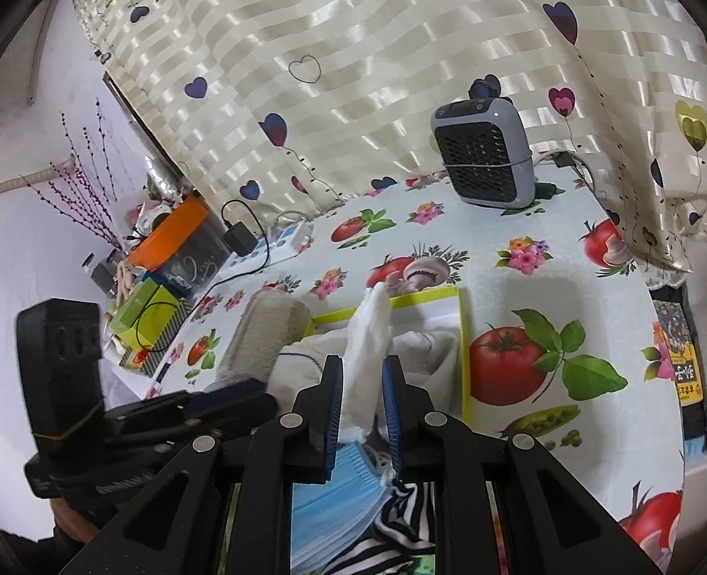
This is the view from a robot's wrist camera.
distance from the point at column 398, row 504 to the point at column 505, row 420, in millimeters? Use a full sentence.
The distance from the point at column 398, row 504 to the point at column 505, row 420 is 91 mm.

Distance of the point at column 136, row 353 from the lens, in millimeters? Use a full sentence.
Measured from the camera, the point at column 136, row 353 is 691 mm away.

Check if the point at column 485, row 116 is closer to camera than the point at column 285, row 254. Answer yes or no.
yes

